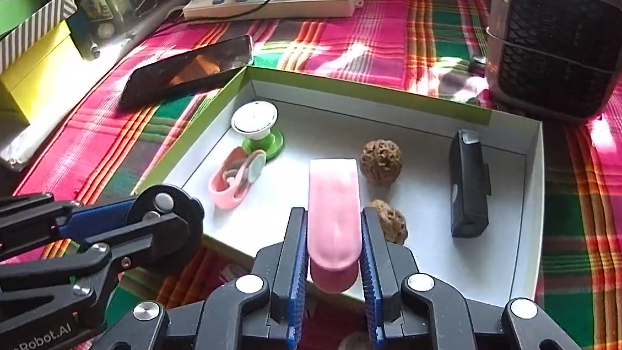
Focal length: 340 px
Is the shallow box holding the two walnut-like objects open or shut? The box is open, with its contents visible from above.
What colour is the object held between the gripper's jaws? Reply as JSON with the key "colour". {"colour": "pink"}
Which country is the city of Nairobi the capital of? Nairobi is the capital of Kenya.
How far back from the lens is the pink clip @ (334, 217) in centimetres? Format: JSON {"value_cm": 10.9}
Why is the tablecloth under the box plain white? The tablecloth isn't plain white; it has a colourful plaid pattern.
